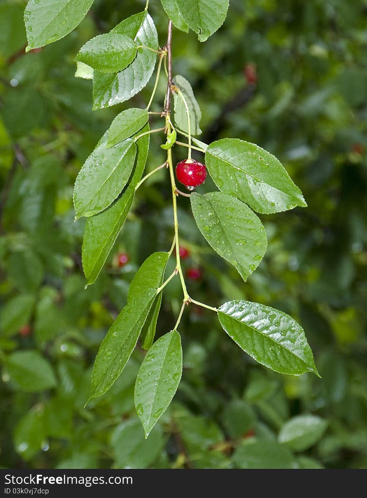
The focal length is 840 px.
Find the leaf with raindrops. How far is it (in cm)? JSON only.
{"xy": [110, 218], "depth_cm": 41.0}
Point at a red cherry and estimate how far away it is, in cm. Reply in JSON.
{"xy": [191, 173], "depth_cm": 43.6}
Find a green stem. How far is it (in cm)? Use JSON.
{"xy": [176, 220], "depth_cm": 40.9}
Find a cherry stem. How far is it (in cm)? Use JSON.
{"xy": [188, 119], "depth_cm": 41.4}
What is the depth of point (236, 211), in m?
0.41
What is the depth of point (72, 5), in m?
0.40
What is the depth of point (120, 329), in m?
0.40
